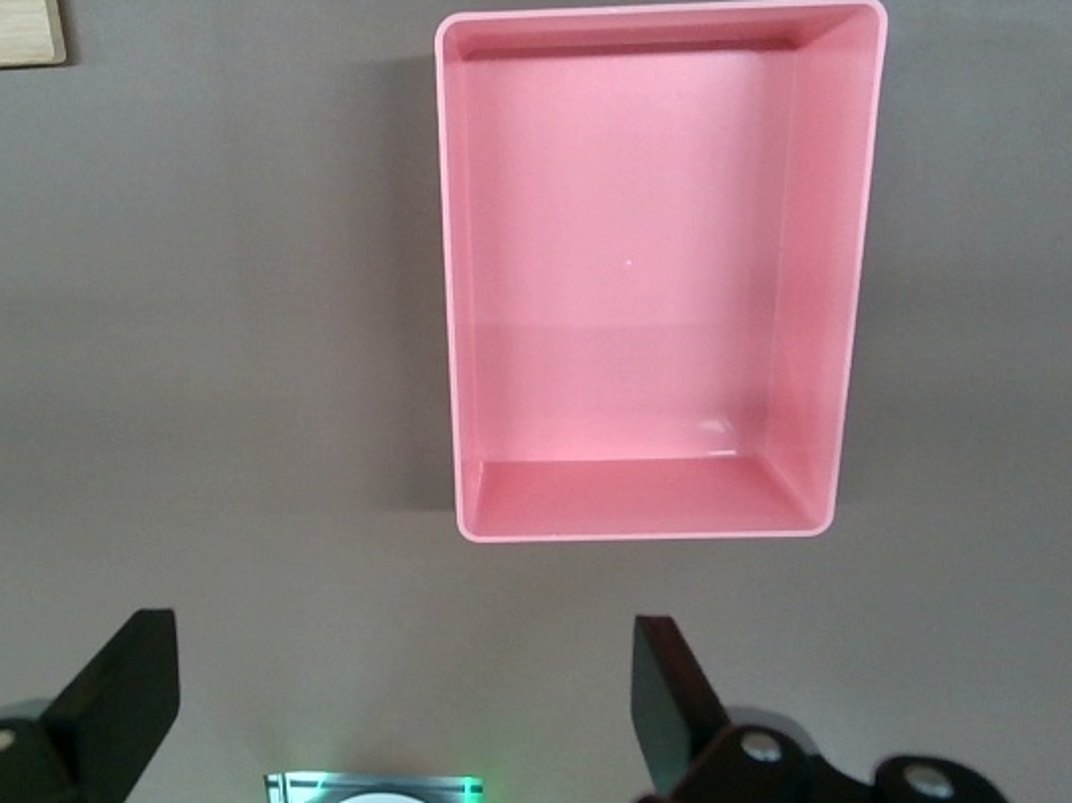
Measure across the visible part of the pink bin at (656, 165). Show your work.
Physical size ≈ 31.8 cm
Edges: (659, 7), (681, 535)
Size in pixels = √((681 - 659)² + (535 - 7)²) = 528 px
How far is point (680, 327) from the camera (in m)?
0.560
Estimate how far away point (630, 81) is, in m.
0.513
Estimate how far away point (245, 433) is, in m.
0.599
